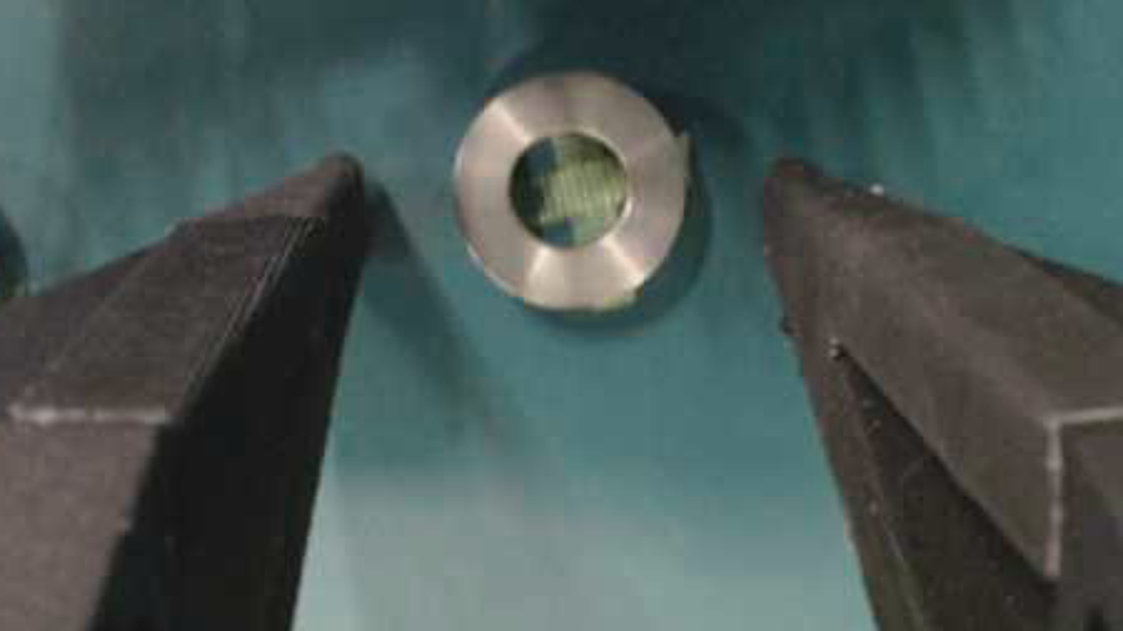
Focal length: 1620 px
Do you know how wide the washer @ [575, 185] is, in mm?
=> Around 24 millimetres
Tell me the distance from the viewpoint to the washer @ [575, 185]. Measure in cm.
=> Around 17.5 centimetres
